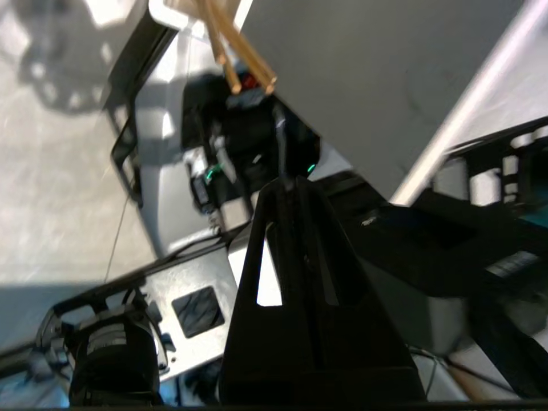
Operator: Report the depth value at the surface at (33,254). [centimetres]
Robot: 99.0
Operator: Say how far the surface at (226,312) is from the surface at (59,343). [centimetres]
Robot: 19.5
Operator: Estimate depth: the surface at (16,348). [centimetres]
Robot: 116.0
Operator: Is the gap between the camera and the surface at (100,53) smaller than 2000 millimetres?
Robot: yes
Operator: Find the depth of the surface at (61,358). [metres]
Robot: 0.415
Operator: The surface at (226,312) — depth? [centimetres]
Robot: 46.5
